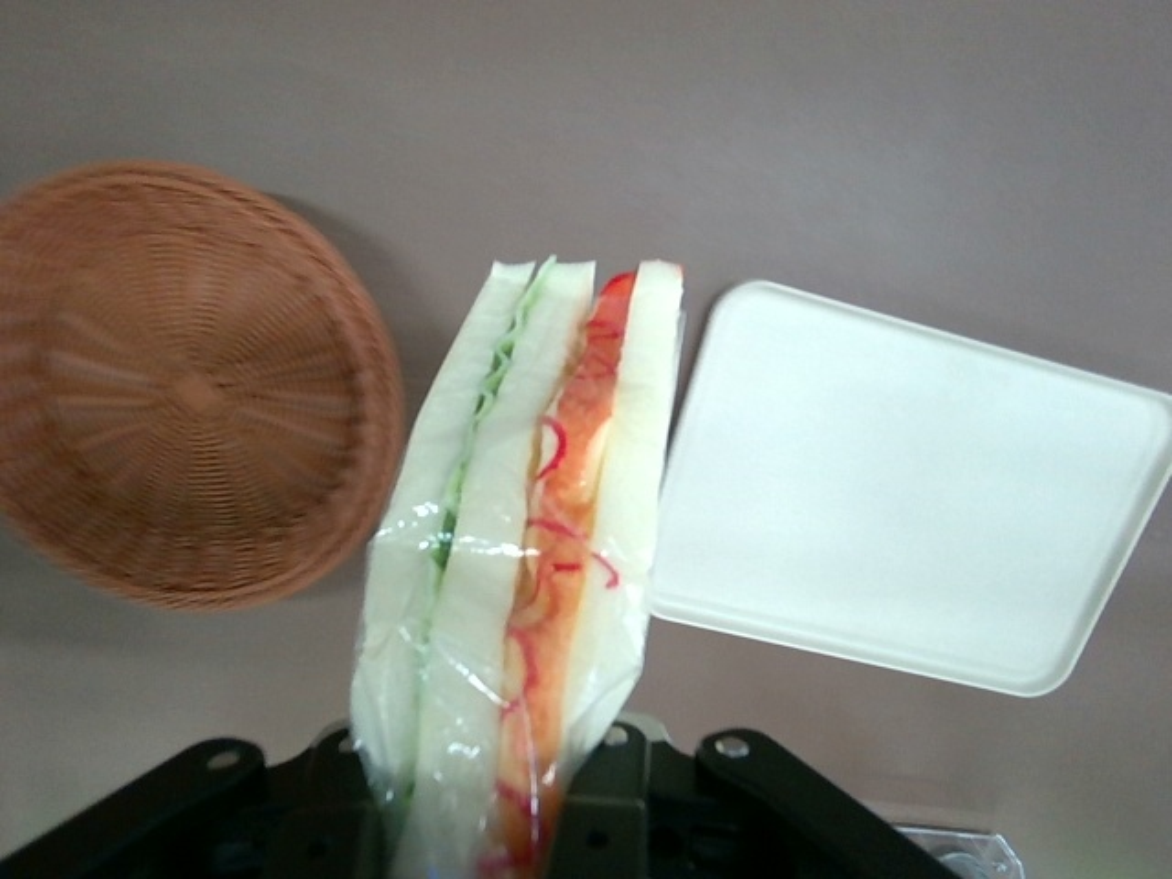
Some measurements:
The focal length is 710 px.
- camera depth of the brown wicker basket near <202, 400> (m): 0.493
